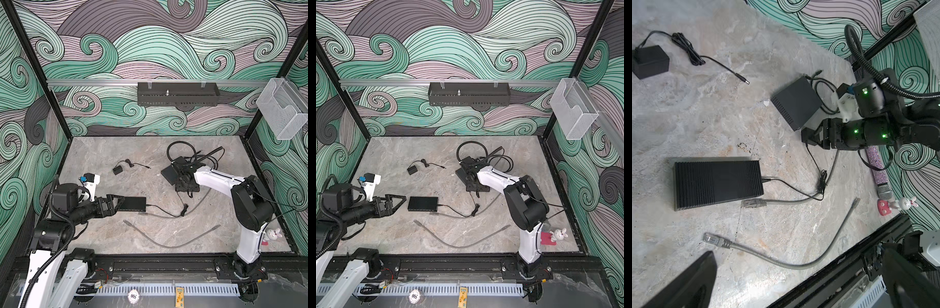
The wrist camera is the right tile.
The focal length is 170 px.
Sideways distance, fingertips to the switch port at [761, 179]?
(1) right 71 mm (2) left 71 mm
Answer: (2)
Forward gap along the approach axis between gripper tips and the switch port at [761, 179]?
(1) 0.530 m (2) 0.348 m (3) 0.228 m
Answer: (3)
